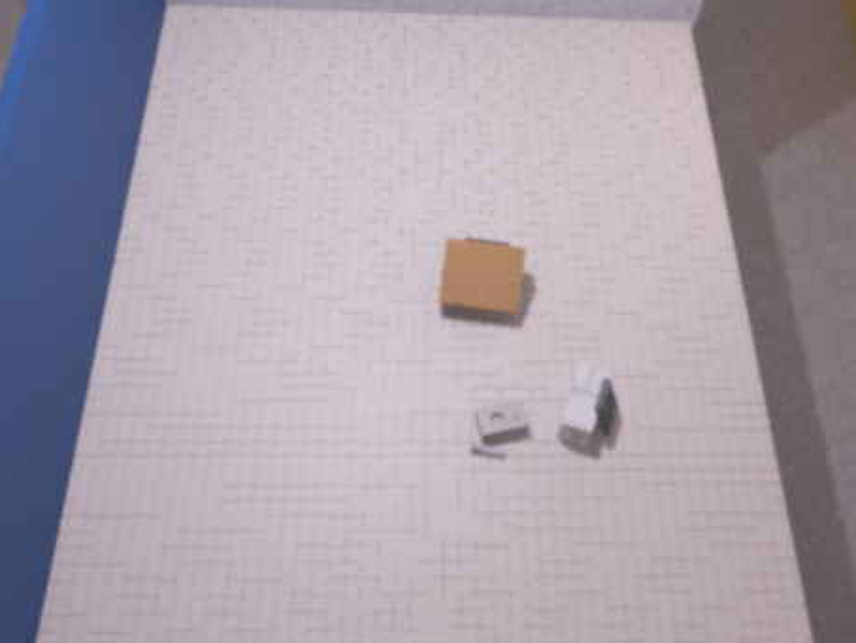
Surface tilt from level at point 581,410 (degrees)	0
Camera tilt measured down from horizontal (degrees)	59
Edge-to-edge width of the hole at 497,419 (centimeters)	2
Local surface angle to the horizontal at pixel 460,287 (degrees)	35
